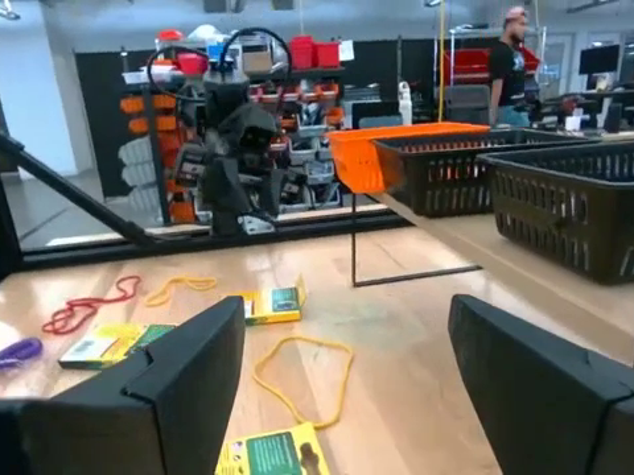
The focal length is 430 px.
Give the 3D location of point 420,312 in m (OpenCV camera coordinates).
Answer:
(0.121, 0.088, 0.506)

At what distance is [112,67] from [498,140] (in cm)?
436.0

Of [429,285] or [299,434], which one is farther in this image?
[429,285]

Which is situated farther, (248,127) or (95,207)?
(95,207)

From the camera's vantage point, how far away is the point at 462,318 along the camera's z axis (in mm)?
100

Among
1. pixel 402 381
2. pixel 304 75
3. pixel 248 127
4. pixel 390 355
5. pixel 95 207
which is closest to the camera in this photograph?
pixel 402 381

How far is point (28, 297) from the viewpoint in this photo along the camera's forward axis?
59.9 centimetres

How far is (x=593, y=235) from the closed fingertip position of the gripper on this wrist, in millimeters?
158

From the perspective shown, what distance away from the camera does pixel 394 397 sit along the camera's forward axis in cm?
36.7

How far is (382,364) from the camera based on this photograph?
41.3 centimetres

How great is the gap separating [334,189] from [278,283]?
2.011 m

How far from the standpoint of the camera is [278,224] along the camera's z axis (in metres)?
0.804

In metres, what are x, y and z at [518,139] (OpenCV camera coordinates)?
(0.196, -0.096, 0.423)

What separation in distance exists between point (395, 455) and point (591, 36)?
221.66 inches

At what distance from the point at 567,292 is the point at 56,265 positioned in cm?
74.7

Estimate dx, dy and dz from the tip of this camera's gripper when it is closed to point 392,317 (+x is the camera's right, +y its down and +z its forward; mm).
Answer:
(80, 73, 390)

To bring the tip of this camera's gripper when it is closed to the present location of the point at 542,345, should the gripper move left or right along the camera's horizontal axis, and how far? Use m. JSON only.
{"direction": "right", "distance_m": 0.032}

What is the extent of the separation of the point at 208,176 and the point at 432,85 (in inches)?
170.97

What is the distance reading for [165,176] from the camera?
9.708ft

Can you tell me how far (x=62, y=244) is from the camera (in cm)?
74.6

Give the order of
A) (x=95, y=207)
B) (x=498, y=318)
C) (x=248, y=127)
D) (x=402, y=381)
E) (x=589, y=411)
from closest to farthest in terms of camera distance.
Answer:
(x=589, y=411)
(x=498, y=318)
(x=402, y=381)
(x=248, y=127)
(x=95, y=207)

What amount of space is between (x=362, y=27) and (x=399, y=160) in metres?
4.708

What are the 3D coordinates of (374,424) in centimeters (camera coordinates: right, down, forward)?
(4.5, 14.8, 33.9)

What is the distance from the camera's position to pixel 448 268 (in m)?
0.622

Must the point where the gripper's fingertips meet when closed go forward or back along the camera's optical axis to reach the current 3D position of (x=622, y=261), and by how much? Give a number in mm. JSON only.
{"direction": "forward", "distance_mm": 97}

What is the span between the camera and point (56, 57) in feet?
14.203

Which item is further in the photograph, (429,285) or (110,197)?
(110,197)
